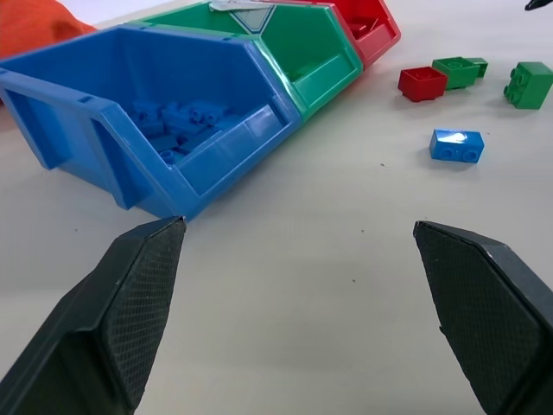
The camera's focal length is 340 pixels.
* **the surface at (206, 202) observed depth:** 18cm.
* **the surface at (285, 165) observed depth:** 25cm.
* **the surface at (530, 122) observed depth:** 27cm.
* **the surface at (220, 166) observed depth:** 19cm.
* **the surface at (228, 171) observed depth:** 19cm.
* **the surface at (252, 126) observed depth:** 21cm.
